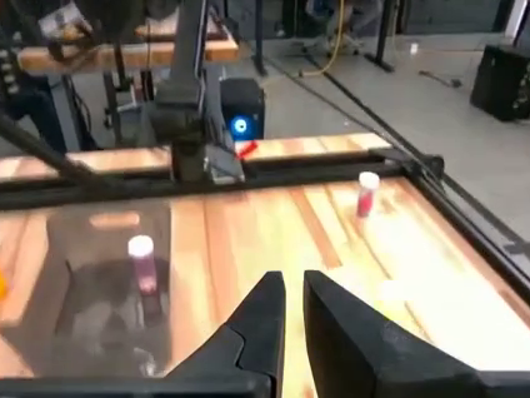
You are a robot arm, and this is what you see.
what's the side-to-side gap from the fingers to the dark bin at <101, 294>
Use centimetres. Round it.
Left: 20 cm.
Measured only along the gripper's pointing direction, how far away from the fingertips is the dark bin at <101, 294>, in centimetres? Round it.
About 32 cm.
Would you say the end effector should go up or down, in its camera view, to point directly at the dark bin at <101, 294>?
Down.
